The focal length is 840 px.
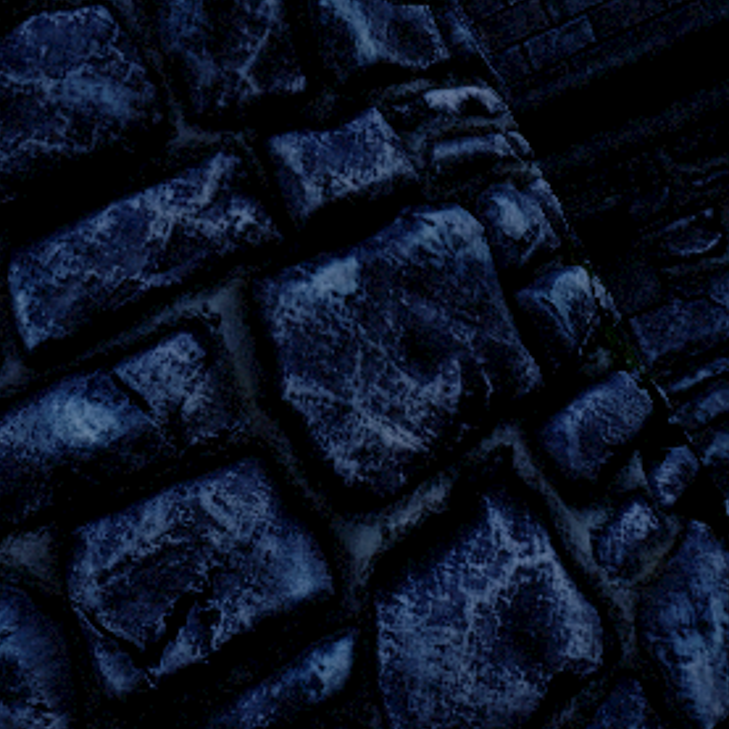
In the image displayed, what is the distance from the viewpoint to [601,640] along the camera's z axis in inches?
88.7

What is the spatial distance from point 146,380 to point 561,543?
1.16 m

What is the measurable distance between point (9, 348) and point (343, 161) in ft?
3.11

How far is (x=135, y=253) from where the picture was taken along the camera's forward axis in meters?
2.21

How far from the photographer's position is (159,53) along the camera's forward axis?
2232mm

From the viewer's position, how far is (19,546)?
2239 millimetres

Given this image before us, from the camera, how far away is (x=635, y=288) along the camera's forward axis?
15.0 feet

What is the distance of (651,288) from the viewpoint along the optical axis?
4.54 m

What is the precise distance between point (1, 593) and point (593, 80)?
3377 mm

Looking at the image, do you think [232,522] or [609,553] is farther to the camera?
[609,553]

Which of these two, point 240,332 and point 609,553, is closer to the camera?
point 240,332

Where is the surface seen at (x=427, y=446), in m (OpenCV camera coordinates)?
(0.18, 0.20, 2.22)

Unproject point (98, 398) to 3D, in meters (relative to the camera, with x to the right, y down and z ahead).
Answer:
(-0.61, 0.06, 2.19)

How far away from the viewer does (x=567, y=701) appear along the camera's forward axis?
2223 millimetres

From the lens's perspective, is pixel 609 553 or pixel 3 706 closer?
pixel 3 706

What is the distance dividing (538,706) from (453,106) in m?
1.68

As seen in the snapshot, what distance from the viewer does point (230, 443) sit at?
2165mm

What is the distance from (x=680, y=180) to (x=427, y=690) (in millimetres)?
3474

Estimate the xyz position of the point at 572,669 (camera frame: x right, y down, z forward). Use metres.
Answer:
(0.55, 0.76, 2.23)

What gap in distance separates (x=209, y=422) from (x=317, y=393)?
26 cm

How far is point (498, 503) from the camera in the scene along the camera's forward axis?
2.27m
